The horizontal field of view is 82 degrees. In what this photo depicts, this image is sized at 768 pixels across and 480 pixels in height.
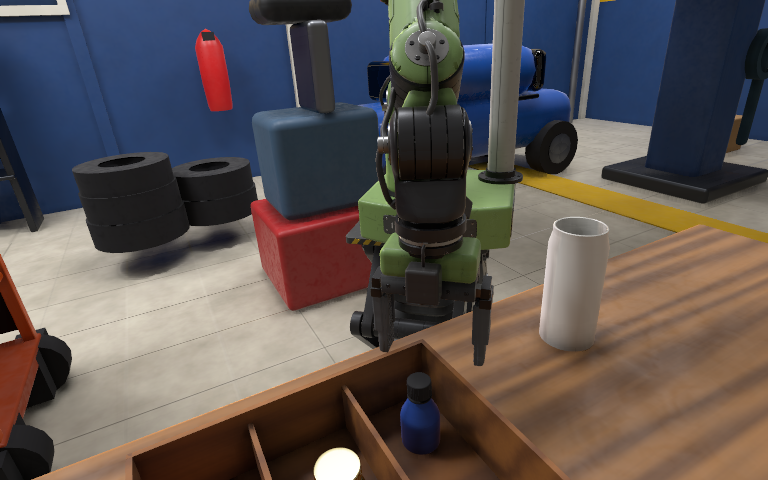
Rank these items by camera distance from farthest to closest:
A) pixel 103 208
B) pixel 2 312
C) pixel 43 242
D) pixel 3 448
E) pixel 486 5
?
pixel 486 5, pixel 43 242, pixel 103 208, pixel 2 312, pixel 3 448

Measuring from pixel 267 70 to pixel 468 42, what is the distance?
2.55 meters

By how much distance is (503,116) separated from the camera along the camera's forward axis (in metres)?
0.84

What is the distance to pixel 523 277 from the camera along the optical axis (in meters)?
2.47

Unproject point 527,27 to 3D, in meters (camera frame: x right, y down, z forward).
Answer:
(1.895, -2.806, 5.821)

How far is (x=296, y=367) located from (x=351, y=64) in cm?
388.7

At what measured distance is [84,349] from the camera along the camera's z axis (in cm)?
208.3

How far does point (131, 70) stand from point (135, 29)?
13.67 inches

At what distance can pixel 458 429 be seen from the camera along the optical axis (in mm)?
464

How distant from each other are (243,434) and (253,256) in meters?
2.61

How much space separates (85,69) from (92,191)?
1.97m

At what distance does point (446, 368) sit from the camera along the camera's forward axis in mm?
455

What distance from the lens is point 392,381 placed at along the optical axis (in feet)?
1.61

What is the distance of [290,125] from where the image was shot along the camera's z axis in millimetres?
2019

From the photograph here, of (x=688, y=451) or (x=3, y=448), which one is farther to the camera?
(x=3, y=448)

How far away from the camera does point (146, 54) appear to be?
12.978ft

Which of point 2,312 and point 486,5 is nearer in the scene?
point 2,312

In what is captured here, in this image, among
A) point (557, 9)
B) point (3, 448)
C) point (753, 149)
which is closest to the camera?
point (3, 448)

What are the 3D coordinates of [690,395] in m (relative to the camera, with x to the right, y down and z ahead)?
(0.351, 0.178, 0.505)

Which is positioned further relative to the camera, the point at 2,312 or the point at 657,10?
the point at 657,10

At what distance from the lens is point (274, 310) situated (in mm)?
2301

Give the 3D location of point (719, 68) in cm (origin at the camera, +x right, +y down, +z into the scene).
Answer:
(244.5, -125.0, 321.3)

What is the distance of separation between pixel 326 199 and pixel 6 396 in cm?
142.5
